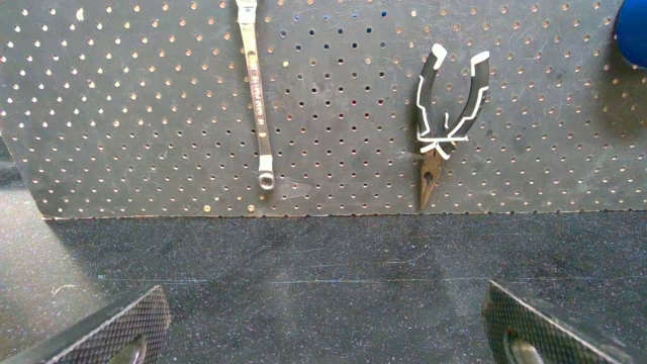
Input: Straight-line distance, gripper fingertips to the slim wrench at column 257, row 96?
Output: ~249 millimeters.
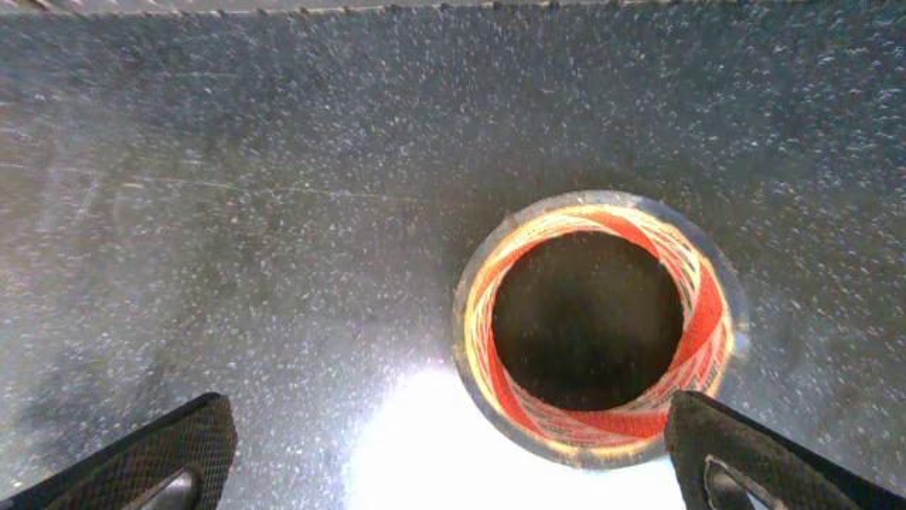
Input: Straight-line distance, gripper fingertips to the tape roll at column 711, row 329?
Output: ~97 millimeters.
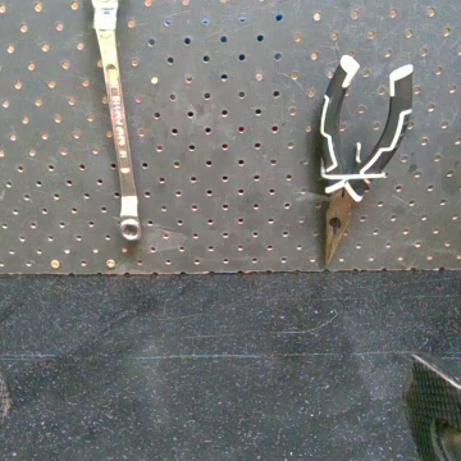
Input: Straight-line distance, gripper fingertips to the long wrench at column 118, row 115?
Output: ~248 millimeters.
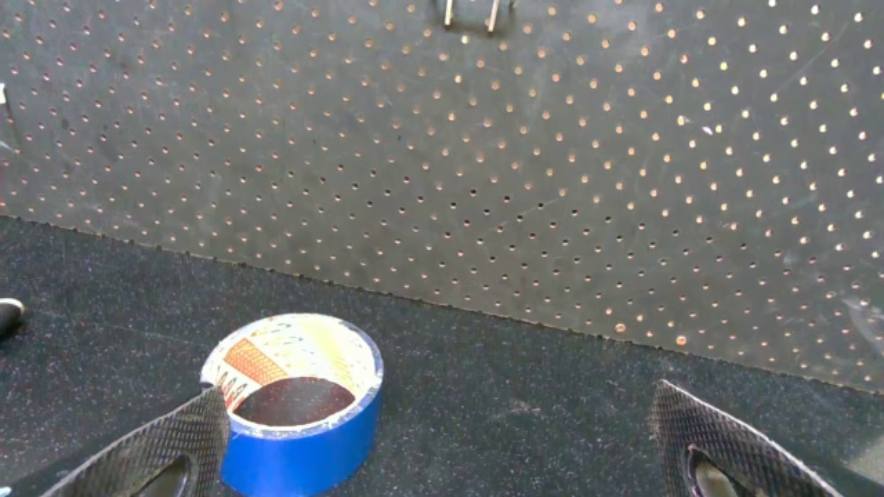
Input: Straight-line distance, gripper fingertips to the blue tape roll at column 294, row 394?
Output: ~215 millimeters.
